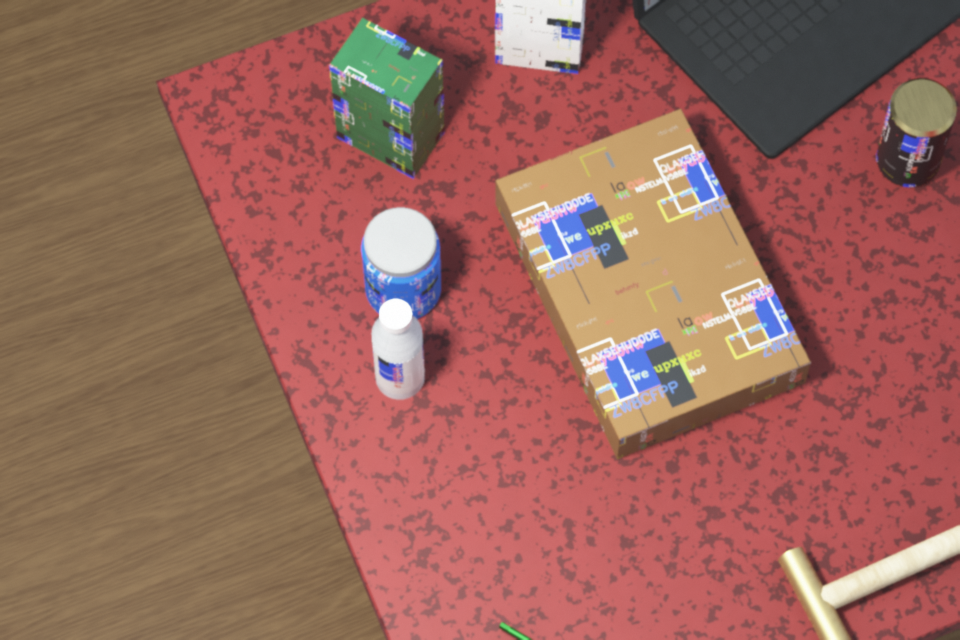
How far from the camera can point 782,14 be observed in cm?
314.8

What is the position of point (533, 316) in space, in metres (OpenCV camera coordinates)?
(0.054, -0.004, 3.025)

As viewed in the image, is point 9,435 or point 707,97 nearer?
point 707,97

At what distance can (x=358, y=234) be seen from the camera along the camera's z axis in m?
3.06

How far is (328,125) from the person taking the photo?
3112 mm

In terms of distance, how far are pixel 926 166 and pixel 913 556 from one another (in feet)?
1.34

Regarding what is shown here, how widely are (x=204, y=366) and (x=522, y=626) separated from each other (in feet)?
3.95

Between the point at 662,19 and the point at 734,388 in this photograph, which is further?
the point at 662,19

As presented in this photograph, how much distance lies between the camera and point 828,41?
10.287 ft

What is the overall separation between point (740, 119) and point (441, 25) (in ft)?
1.08

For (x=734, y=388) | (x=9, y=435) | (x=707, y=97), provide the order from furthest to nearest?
(x=9, y=435) > (x=707, y=97) > (x=734, y=388)

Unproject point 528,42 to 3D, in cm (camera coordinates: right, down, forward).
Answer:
(5.0, -28.5, 308.8)

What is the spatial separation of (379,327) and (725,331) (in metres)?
0.35

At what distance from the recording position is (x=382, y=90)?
2947mm

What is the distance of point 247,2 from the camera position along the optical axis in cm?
422.5

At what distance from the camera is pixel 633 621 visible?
2898 millimetres

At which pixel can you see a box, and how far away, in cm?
(650, 283), 297.8 cm

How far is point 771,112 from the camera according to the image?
310.3 cm
